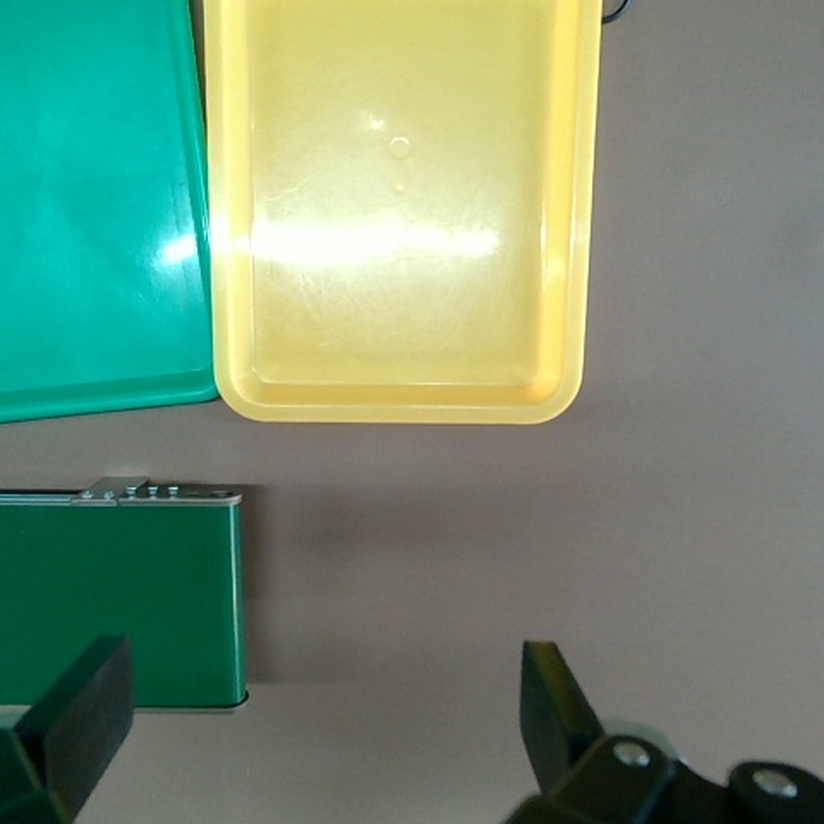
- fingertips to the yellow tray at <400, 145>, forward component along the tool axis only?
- Roughly 0.341m.
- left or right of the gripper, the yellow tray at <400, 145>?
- I'd say right.
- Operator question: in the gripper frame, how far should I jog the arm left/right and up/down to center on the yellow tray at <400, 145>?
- Go 0.031m to the right and 0.217m up.
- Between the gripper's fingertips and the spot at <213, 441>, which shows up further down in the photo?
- The gripper's fingertips are further down in the photo.
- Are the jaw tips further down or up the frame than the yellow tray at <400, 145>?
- The jaw tips are further down in the frame.
